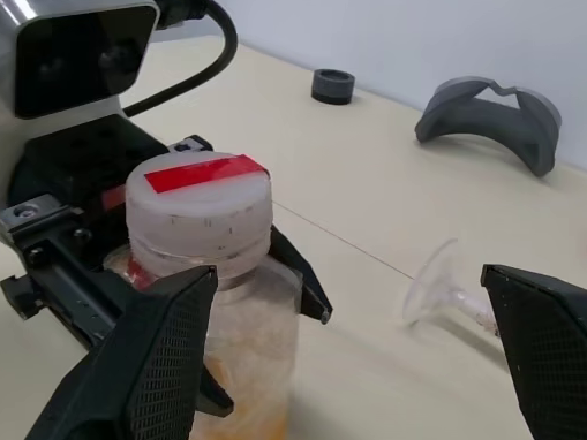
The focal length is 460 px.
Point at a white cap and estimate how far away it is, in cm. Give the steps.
Position in the image: (213, 221)
Opposite edges: (127, 214), (271, 214)
Size in pixels = 271 - 127 = 144 px
Real size ~ 3.8 cm
Depth = focal length * real size / size in pixels = 460 * 3.8 / 144 = 12.1 cm
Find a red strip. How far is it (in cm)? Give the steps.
Position in the image: (226, 167)
Opposite edges: (149, 183), (258, 164)
Size in pixels = sqrt((258 - 149)**2 + (183 - 164)**2) = 111 px
Real size ~ 3.2 cm
Depth = focal length * real size / size in pixels = 460 * 3.2 / 111 = 13.3 cm
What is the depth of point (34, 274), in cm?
13.5
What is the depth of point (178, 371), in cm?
7.6
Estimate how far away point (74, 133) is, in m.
0.157
